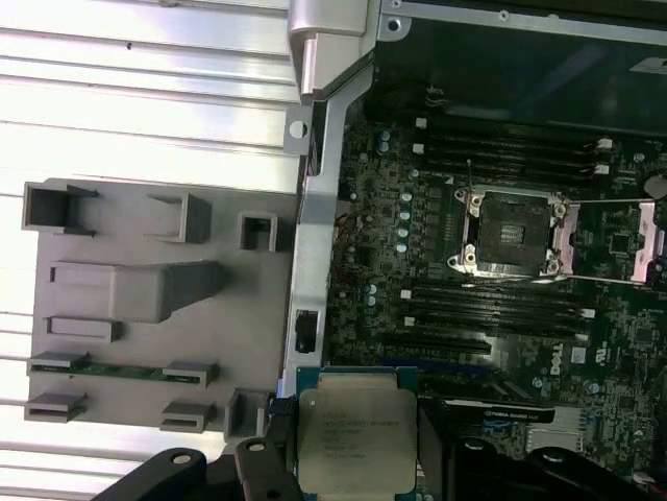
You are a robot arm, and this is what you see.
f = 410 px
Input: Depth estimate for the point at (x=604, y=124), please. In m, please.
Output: 0.329 meters from the camera.
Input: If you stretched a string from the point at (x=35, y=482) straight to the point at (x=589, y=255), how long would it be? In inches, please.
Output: It comes to 20.5 inches.
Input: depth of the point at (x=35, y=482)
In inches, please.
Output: Depth: 14.2 inches.
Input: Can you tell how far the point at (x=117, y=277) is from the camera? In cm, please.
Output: It's roughly 21.4 centimeters from the lens.
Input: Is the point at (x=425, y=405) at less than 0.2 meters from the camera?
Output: yes
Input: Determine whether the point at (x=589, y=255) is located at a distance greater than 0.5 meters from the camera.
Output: no
